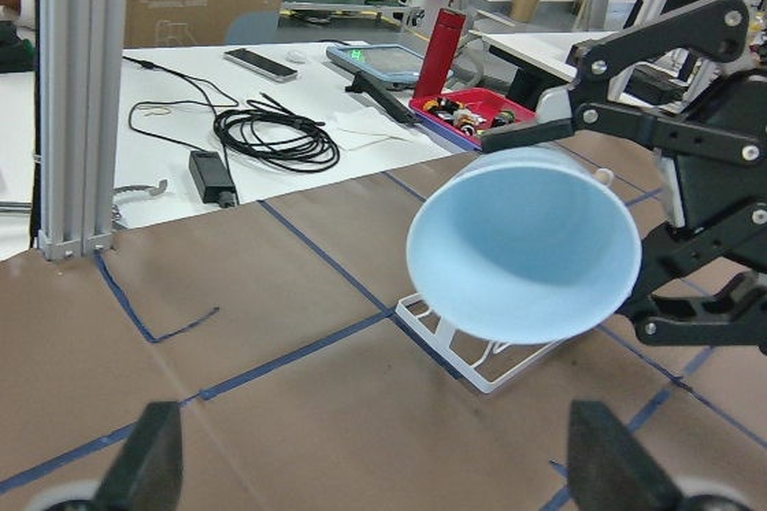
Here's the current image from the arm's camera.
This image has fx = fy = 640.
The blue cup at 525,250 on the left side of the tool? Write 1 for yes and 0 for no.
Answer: 0
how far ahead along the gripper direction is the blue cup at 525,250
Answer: 16.0 centimeters ahead.
